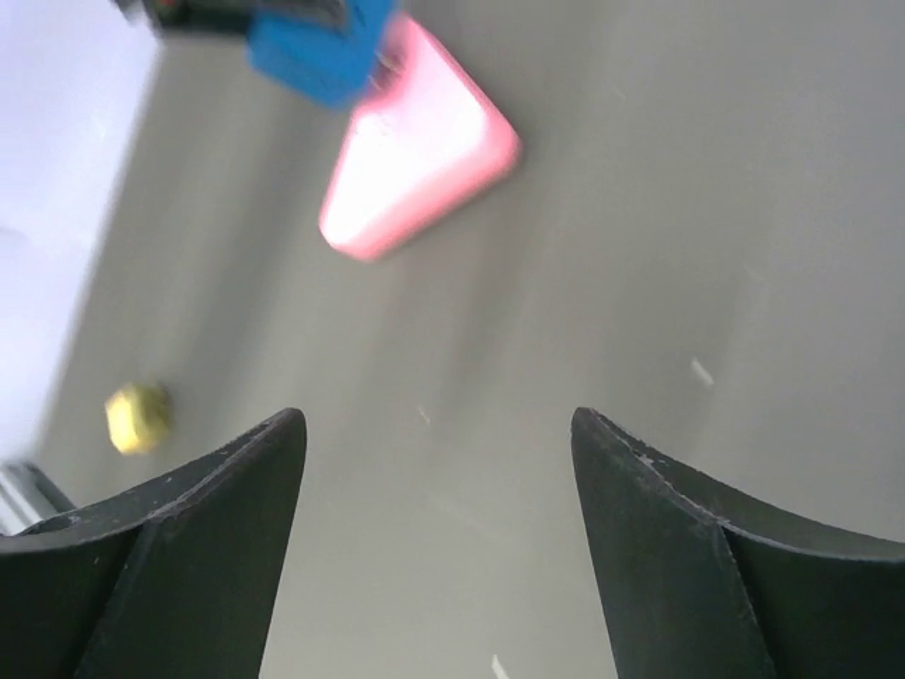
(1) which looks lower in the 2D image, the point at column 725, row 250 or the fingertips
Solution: The fingertips
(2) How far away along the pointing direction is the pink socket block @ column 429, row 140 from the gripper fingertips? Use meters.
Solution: About 0.200 meters
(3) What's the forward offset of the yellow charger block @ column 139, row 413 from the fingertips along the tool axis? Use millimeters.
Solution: About 163 millimeters
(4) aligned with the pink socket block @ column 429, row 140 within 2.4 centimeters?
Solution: Nope
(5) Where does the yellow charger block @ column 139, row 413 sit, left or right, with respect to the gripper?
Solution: Left
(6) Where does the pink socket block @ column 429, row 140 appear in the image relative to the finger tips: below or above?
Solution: Above
